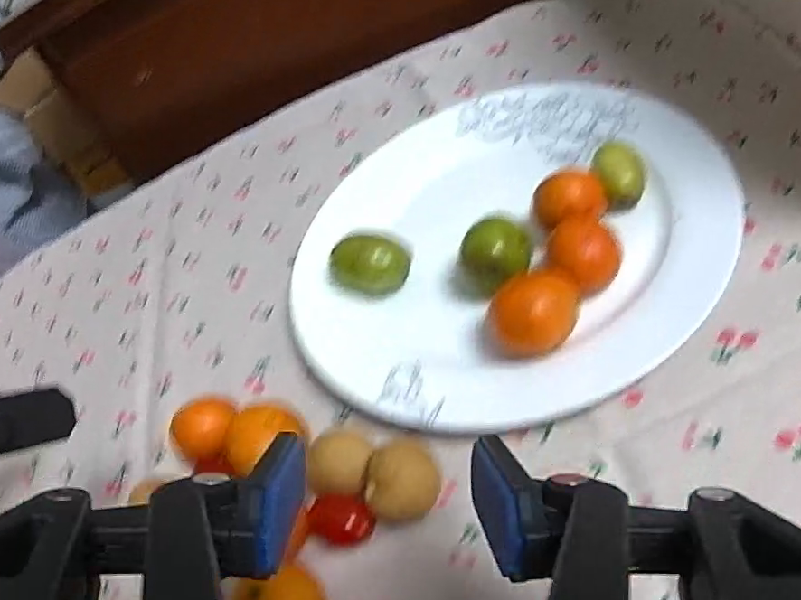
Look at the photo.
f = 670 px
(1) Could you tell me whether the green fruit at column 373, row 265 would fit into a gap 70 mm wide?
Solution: yes
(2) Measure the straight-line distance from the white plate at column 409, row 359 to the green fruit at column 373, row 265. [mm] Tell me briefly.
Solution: Around 47 mm.
